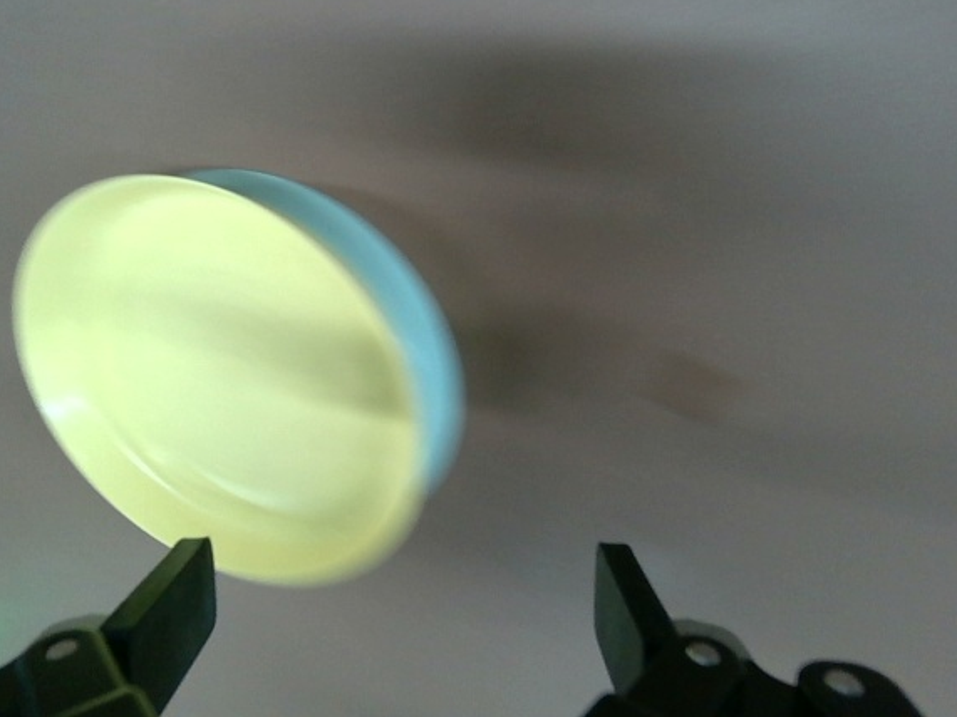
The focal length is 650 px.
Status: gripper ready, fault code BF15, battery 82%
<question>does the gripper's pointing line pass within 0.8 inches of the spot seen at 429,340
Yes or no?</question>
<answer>no</answer>
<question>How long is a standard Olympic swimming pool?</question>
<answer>An Olympic swimming pool is 50 metres long.</answer>
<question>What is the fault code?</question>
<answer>The fault code is BF15.</answer>
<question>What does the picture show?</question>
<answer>A yellow-green round dish with a blue one behind it sits on a plain grey surface, with two black gripper fingers at the bottom edge.</answer>
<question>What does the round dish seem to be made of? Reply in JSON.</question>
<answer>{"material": "plastic"}</answer>
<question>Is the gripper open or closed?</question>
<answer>Open, holding nothing</answer>
